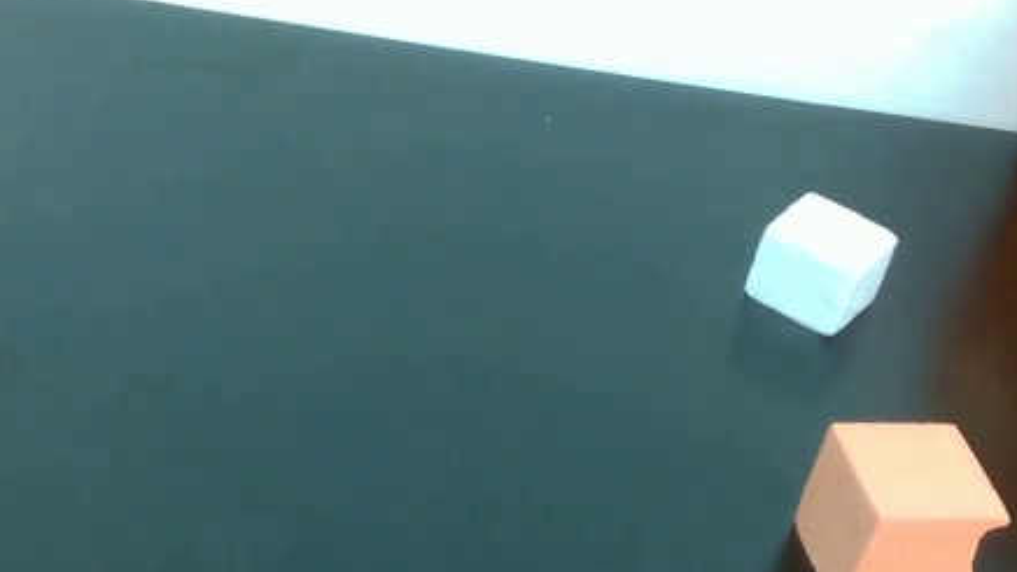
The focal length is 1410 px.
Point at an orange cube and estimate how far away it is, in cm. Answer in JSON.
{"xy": [899, 517], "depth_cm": 35.5}
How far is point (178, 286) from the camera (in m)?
0.439
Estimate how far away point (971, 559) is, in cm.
37.2
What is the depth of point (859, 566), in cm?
36.6
